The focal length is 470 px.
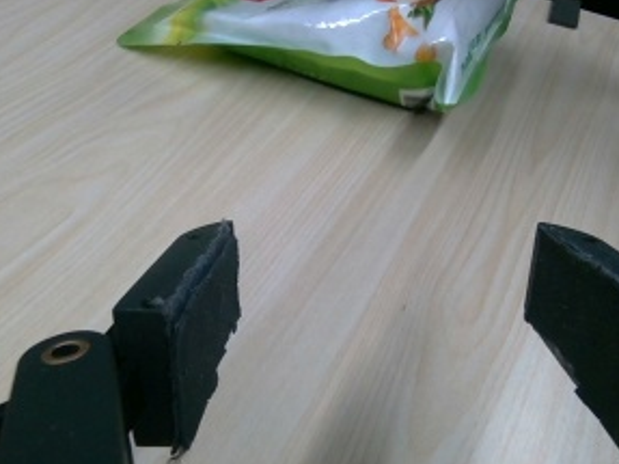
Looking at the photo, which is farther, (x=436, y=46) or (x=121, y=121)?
(x=121, y=121)

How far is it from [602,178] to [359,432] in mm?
175

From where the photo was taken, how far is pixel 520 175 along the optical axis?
221 mm

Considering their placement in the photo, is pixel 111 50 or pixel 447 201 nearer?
pixel 447 201

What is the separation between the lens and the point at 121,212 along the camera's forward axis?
20.1cm

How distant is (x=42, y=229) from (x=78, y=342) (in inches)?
5.72

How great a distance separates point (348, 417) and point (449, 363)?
0.04 m

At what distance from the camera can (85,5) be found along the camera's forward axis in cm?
30.5

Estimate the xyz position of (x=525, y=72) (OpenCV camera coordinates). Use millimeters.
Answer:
(134, -99, 278)

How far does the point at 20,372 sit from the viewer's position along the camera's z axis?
64 millimetres

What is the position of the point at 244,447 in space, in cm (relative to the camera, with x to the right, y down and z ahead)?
(-1.9, 6.6, 14.5)

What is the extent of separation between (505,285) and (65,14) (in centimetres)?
30.1

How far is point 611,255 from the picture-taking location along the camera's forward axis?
81 millimetres

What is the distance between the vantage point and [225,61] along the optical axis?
272 millimetres

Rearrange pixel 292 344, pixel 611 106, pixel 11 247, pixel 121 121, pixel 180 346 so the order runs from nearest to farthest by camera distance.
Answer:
1. pixel 180 346
2. pixel 292 344
3. pixel 11 247
4. pixel 121 121
5. pixel 611 106

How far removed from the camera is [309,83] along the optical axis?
0.859ft

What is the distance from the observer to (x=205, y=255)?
0.09 meters

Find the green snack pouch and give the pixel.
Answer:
(339, 18)
